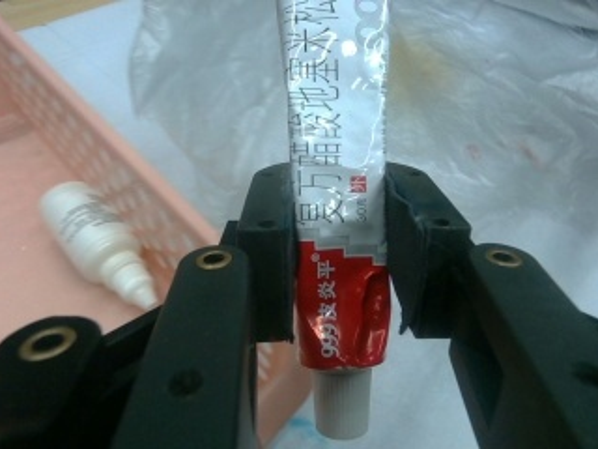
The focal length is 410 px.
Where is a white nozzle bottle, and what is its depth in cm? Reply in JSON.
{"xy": [94, 236], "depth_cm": 19.6}
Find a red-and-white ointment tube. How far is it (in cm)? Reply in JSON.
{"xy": [333, 32], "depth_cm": 8.7}
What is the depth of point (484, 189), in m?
0.280
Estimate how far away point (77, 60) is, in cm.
31.6
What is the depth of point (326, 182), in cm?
9.3
